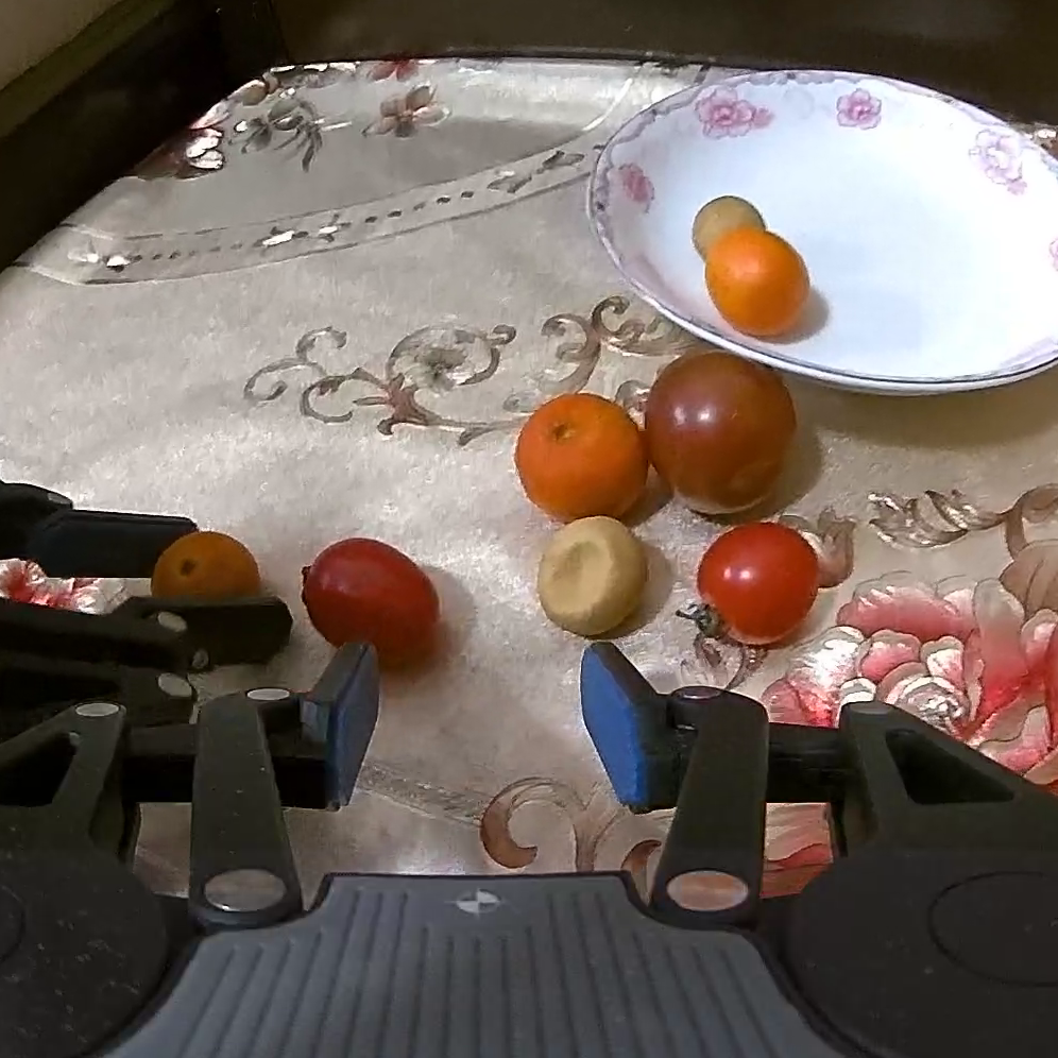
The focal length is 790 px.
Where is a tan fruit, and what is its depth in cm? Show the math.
Position in the image: (593, 570)
Endpoints: (538, 576), (647, 576)
Apparent size = 647 - 538 = 109 px
Actual size ≈ 2.6 cm
Depth = focal length * actual size / apparent size = 790 * 2.6 / 109 = 18.8 cm
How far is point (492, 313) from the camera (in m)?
0.275
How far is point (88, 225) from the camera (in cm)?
35.3
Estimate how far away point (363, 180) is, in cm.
34.3
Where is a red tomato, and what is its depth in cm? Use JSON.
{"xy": [757, 575], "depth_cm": 17.2}
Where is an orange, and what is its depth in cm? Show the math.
Position in the image: (581, 455)
Endpoints: (515, 461), (646, 452)
Apparent size = sqrt((646 - 515)^2 + (461 - 452)^2) = 131 px
Actual size ≈ 3.5 cm
Depth = focal length * actual size / apparent size = 790 * 3.5 / 131 = 21.1 cm
